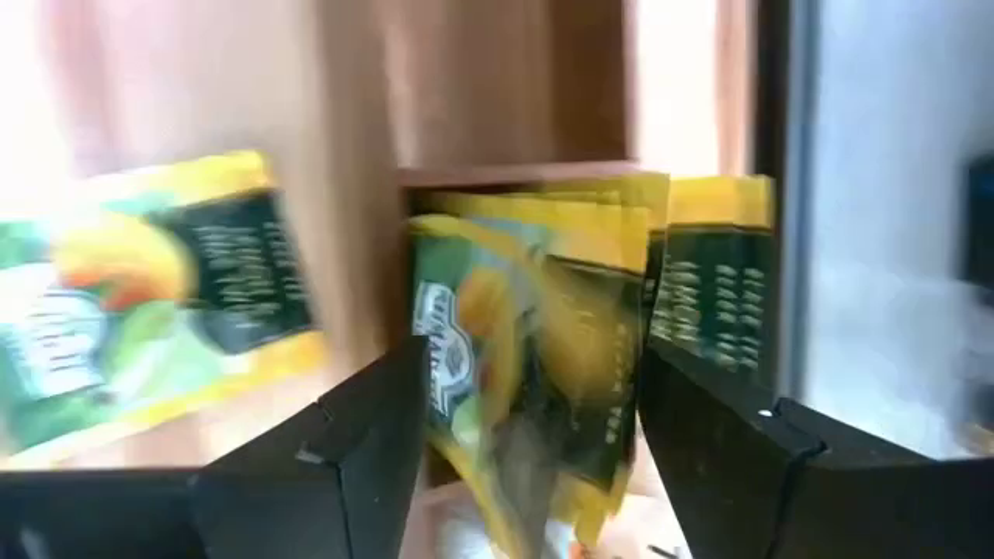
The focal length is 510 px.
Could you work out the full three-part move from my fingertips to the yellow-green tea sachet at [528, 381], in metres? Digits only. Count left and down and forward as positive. (+0.003, +0.003, -0.002)
